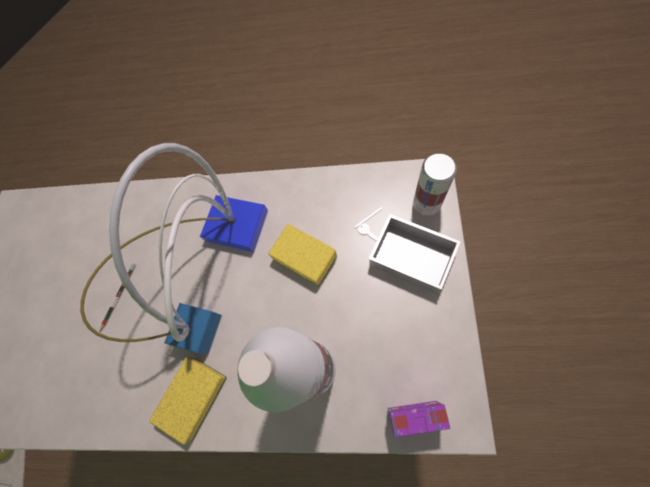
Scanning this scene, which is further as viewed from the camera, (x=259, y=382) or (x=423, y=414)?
(x=423, y=414)

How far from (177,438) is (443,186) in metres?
0.578

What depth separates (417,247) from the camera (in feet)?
2.145

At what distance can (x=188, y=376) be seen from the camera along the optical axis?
1.966ft

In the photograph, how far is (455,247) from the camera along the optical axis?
1.984 feet

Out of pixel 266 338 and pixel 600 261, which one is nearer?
pixel 266 338

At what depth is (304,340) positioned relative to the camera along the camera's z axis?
395 mm

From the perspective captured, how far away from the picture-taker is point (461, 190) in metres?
1.661

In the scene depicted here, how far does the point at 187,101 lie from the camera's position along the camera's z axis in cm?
203.5

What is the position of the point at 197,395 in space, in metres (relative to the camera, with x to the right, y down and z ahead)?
(-0.208, 0.249, 0.587)

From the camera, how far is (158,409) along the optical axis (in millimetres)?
587

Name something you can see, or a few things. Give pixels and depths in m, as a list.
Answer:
- pencil (115, 299): 0.687 m
- bottle (283, 369): 0.346 m
- can (434, 183): 0.558 m
- tray (413, 254): 0.651 m

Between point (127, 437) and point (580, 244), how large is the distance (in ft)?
5.608

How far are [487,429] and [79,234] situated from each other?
0.846 m

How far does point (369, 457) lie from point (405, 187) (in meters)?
1.121

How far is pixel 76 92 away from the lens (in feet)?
7.093

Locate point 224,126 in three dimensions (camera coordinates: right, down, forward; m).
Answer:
(-0.543, -0.635, 1.947)

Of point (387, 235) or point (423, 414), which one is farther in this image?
point (387, 235)
